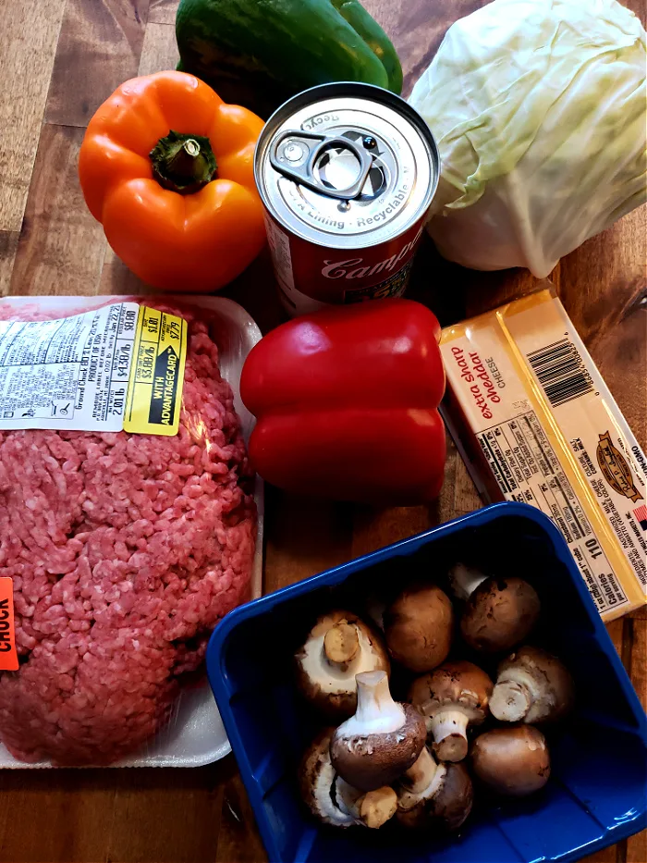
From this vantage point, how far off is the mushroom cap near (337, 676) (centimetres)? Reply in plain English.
From the lens, the mushroom cap near (337, 676) is about 34.2 centimetres away.

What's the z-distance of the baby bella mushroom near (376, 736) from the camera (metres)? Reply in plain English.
The camera is separated from the baby bella mushroom near (376, 736) by 0.316 metres.

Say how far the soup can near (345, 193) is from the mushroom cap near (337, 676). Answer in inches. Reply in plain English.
The Euclidean distance from the soup can near (345, 193) to the mushroom cap near (337, 676) measures 7.3 inches.

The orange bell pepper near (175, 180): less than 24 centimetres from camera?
no

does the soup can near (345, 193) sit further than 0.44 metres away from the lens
no

